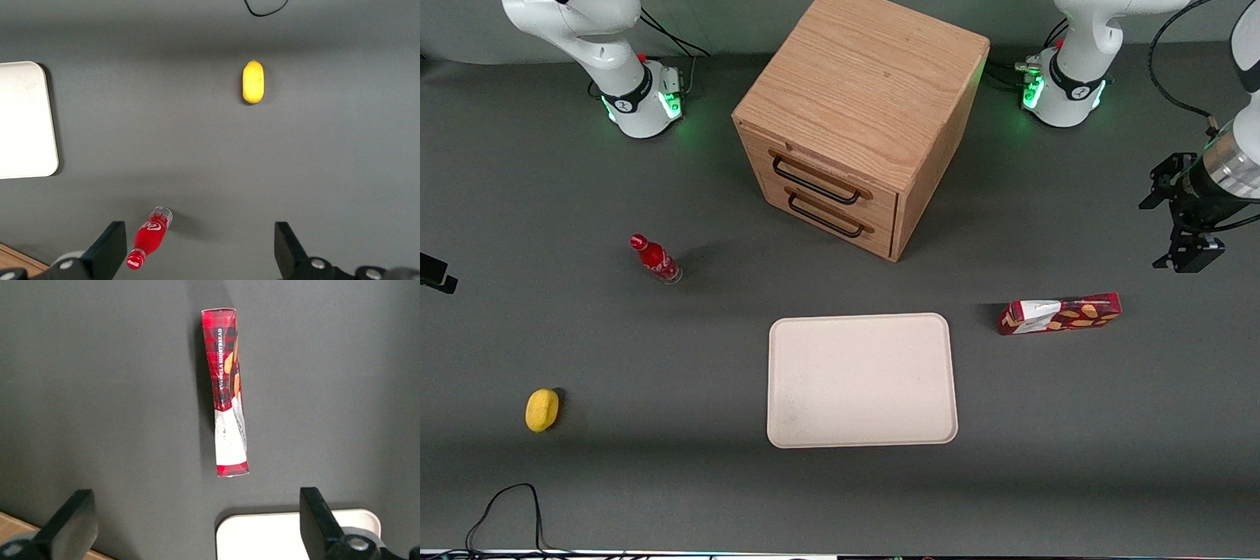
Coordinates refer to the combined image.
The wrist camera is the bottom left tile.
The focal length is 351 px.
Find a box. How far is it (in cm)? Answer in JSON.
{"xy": [227, 393], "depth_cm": 42.0}
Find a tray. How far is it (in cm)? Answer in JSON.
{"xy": [259, 555], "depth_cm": 57.6}
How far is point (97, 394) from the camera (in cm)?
52.7
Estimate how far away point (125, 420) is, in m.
0.535
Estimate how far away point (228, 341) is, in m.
0.414
